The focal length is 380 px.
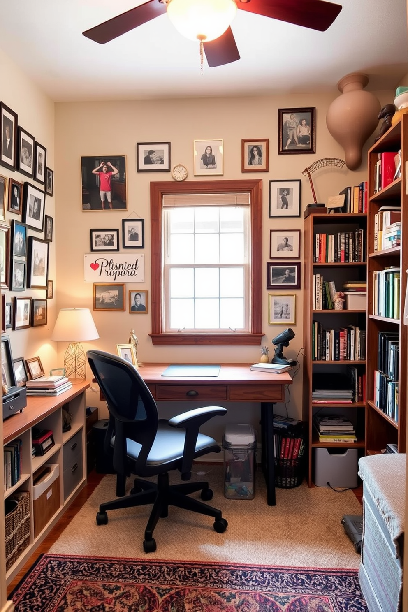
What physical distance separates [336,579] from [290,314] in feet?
5.57

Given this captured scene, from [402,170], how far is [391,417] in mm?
1312

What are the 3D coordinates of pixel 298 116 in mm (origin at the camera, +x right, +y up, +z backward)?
(724, 1446, -2898)

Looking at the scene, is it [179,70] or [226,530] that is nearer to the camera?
[226,530]

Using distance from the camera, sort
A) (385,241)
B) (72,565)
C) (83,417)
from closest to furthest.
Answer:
1. (72,565)
2. (385,241)
3. (83,417)

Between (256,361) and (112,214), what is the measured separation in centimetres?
164

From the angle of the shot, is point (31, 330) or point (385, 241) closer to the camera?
point (385, 241)

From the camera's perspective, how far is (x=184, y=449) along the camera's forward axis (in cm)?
195

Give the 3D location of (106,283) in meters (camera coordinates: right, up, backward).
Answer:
(-0.79, 0.18, -3.05)

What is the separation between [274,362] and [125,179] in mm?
1835

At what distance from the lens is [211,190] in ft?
9.76

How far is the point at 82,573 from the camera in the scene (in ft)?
5.89

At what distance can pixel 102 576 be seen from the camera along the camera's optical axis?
1.78 meters

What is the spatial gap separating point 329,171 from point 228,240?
92 cm

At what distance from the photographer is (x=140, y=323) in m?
3.05

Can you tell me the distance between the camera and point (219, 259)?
3088 millimetres

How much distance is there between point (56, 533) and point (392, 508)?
177cm

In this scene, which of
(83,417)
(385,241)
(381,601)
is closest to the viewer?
(381,601)

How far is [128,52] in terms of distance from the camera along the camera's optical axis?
7.82 ft

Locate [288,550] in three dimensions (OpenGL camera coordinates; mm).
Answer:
(440, -1266, -1967)

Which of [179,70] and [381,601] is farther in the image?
[179,70]

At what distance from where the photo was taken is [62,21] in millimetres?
2125

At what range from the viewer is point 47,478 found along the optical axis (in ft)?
6.85
